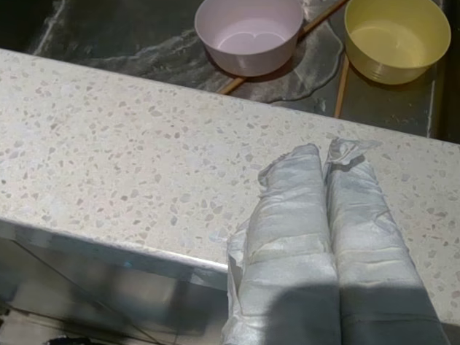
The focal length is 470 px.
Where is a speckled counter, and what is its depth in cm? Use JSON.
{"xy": [26, 139], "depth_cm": 24.6}
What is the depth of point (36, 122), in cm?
25.0
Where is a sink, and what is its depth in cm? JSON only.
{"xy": [134, 22], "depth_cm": 56.5}
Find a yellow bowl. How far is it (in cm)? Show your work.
Location: (396, 32)
Endpoints: (345, 35), (451, 35)
Size in the image = 451 - 345 = 106 px
Real size ≈ 11.9 cm
Distance from the camera = focal length × real size / size in the image = 470 × 11.9 / 106 = 52.8 cm
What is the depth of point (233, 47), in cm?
54.5
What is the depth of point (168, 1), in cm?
58.2
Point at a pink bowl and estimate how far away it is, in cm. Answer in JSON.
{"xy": [248, 27], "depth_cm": 55.5}
